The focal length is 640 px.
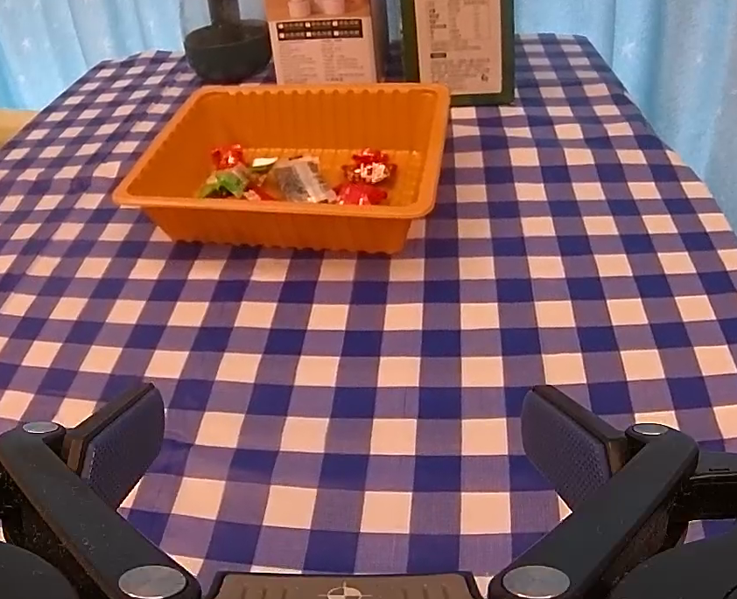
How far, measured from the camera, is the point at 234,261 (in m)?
0.55

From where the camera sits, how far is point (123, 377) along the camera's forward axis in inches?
17.91

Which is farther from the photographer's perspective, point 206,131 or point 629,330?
point 206,131

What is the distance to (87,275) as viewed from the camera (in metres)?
0.55

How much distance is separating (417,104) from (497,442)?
364 mm

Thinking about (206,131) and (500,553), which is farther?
(206,131)

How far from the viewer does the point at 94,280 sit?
541 mm

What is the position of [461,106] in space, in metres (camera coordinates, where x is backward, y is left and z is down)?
(-0.728, -0.109, -0.221)

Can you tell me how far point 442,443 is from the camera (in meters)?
0.39

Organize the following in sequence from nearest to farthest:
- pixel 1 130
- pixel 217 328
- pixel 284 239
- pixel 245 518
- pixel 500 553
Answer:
pixel 500 553
pixel 245 518
pixel 217 328
pixel 284 239
pixel 1 130

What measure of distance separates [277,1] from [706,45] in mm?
657

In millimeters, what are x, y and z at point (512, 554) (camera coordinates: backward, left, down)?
(-332, -78, 140)

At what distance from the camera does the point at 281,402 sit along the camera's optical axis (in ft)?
1.41

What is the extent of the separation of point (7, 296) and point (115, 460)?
515mm

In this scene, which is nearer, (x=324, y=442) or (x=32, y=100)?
(x=324, y=442)

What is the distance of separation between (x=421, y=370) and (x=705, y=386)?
197mm

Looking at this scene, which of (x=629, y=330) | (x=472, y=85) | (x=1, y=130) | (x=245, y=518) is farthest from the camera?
(x=1, y=130)

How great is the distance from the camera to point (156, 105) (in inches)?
32.08

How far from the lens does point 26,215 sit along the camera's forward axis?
24.80 inches

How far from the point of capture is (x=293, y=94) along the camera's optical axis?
0.64m

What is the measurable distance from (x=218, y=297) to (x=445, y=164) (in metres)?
0.27

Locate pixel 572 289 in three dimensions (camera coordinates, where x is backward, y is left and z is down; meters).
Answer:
(-0.488, -0.157, -0.006)

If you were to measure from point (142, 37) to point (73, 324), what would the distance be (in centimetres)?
94.1
